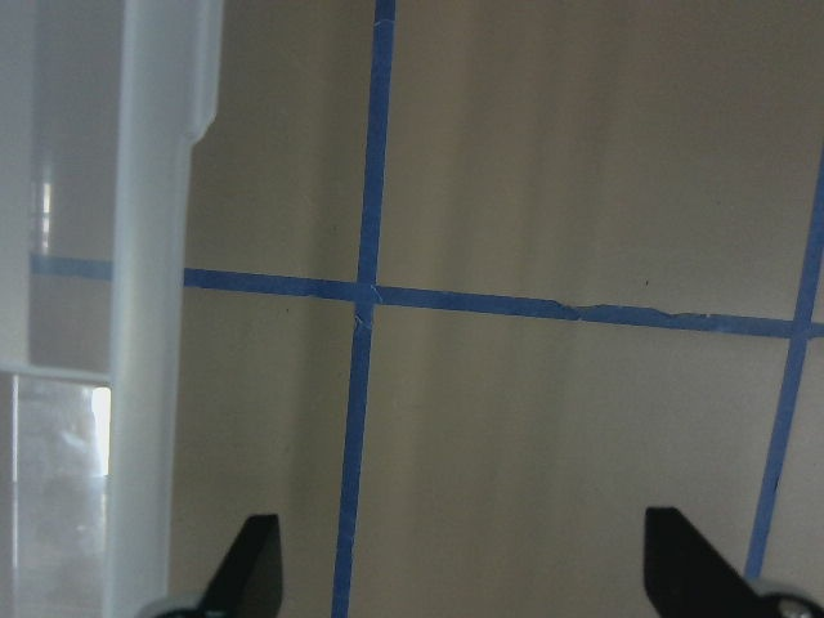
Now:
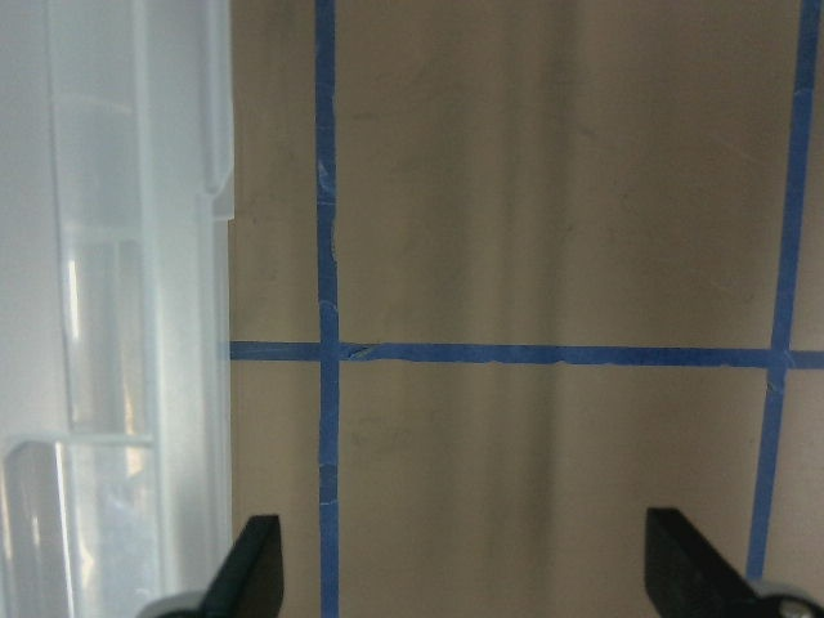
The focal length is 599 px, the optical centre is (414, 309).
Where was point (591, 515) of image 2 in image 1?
[183, 439]
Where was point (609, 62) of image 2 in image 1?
out of view
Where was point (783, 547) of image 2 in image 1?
[378, 484]
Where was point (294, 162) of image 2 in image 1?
out of view
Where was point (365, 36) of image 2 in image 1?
out of view
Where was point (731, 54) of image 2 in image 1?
out of view
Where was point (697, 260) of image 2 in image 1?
[281, 188]
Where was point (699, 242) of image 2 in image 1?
[283, 170]
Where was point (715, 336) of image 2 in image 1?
[301, 266]
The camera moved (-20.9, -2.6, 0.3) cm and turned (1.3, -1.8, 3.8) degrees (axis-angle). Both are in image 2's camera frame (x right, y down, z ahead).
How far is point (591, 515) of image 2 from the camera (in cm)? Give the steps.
Match in image 1: (183, 439)
Lens distortion: small
With the camera's turn undone = (183, 439) rotated by (-1.3, 1.8, -3.8) degrees = (213, 466)
Parallax in x = 213 − 591 = -378 px
Pixels from centre = 213 − 414 = -201 px
Depth = (focal length × move right − pixels from centre × move ahead) ÷ parallax = (599 × (-20.9) − (-201) × 0.3) ÷ (-378) = (-12519.1 − (-60.3)) ÷ (-378) = -12458.8 ÷ (-378) = 33.0 cm
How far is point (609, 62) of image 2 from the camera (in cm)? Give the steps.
Match in image 1: out of view, so can't triangulate
Estimated depth ≈ 29.6 cm
